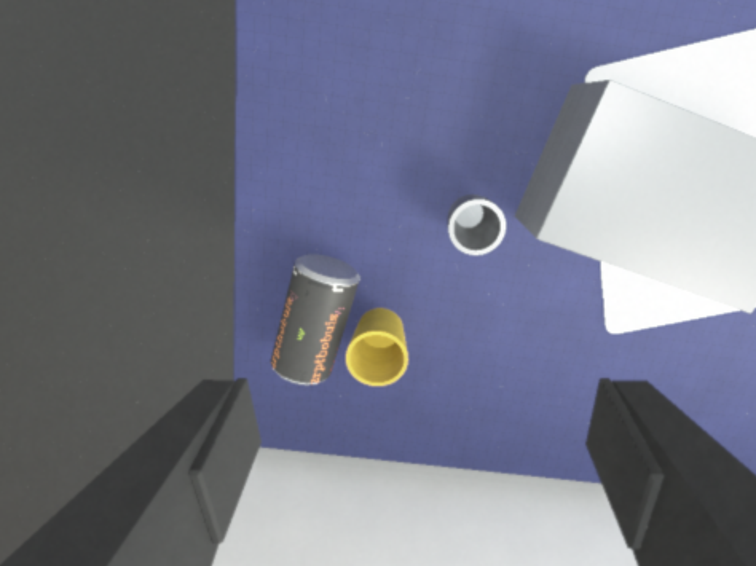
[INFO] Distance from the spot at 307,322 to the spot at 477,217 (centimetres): 20.1 cm
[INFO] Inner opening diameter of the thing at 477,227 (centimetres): 4.3 cm
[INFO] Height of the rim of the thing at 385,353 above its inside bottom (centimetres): 6.5 cm
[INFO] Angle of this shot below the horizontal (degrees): 69 degrees
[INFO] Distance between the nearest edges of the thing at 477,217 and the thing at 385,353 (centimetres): 10.5 cm
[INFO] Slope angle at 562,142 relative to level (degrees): 90 degrees
